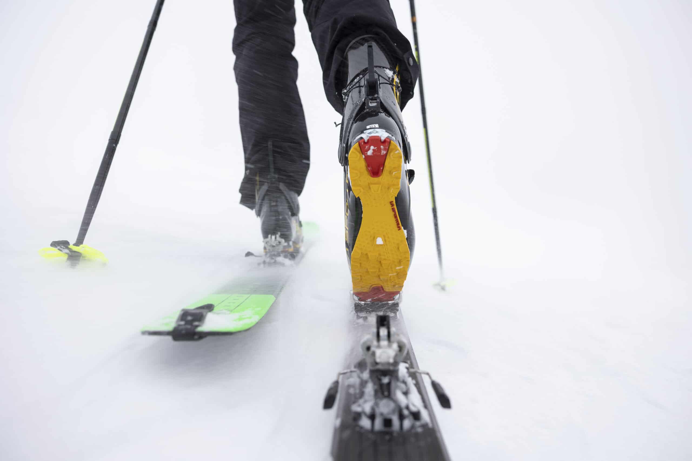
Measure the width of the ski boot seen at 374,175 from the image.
0.118 m
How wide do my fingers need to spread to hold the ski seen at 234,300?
0.100 m
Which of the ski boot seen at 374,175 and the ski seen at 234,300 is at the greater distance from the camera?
The ski
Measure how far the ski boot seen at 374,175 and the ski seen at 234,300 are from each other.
0.414 m
